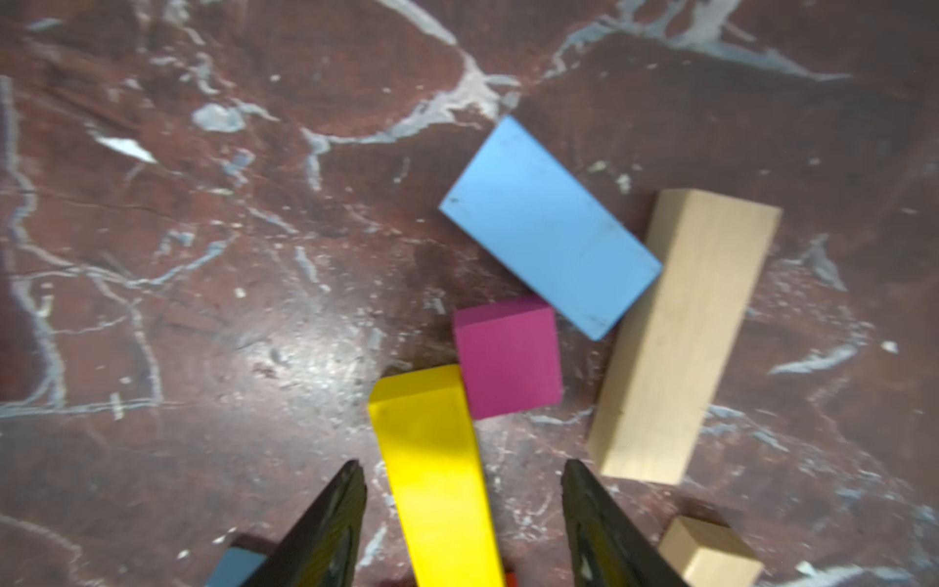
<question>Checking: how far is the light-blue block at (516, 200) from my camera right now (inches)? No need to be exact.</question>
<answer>Somewhere near 4 inches.</answer>
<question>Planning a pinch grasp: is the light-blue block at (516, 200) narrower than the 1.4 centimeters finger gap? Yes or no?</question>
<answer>no</answer>
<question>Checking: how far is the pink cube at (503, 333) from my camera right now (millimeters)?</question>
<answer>The depth is 99 millimeters.</answer>
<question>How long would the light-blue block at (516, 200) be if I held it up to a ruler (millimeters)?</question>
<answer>around 60 millimeters</answer>
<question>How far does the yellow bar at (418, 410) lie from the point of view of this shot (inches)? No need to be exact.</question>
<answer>The depth is 4 inches.</answer>
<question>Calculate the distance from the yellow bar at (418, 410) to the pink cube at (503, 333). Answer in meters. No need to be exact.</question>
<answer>Straight line: 0.03 meters.</answer>
